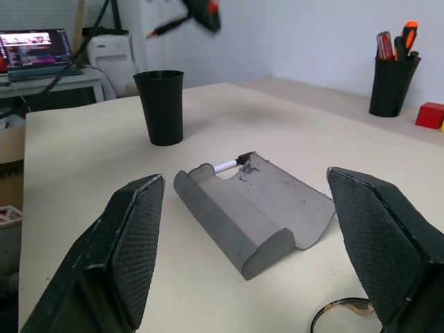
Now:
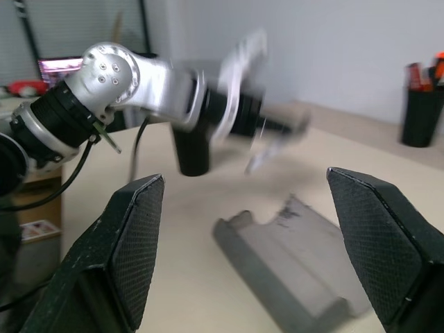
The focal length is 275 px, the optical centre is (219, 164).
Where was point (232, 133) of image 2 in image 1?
moved
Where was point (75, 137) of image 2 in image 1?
moved
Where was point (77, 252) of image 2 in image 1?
on the gripper
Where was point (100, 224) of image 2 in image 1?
on the gripper
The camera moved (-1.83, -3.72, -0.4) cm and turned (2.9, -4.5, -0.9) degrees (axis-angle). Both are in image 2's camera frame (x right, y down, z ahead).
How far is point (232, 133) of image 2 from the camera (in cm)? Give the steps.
In image 1: it moved, so can't triangulate
Estimated depth ≈ 30.4 cm
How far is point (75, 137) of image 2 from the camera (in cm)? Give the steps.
In image 1: it moved, so can't triangulate
Estimated depth ≈ 27.6 cm
